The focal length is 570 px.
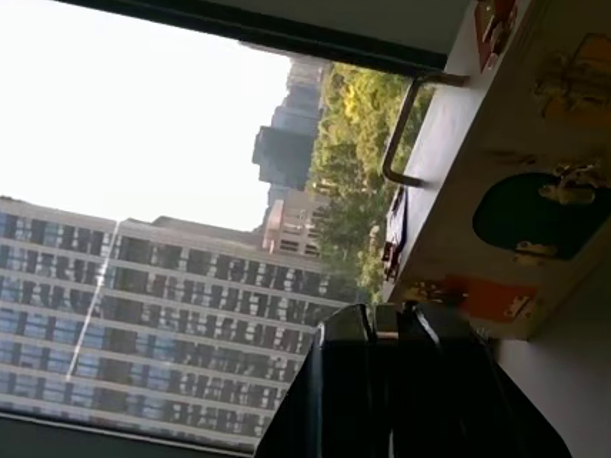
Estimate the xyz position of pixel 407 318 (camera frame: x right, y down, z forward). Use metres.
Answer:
(0.015, 0.014, 0.085)

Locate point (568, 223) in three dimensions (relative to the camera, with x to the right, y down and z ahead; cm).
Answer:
(15.9, -0.3, 34.0)

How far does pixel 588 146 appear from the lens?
0.963 feet

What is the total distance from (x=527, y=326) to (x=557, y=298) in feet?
0.13

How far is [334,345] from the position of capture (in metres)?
0.08

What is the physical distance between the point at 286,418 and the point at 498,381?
27 millimetres

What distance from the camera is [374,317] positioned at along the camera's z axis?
3.43 inches

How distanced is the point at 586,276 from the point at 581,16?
19.8cm

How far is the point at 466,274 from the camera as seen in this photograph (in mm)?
396

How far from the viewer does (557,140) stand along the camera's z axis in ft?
0.96

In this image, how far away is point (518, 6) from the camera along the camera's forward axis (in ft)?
0.86

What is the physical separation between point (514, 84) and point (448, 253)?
5.38 inches

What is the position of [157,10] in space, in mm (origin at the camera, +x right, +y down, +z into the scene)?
(-195, -286, 772)

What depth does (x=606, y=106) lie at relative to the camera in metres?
0.27

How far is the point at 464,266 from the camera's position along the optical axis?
38.9 centimetres

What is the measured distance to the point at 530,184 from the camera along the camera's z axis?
32.1 centimetres

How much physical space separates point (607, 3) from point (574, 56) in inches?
1.00
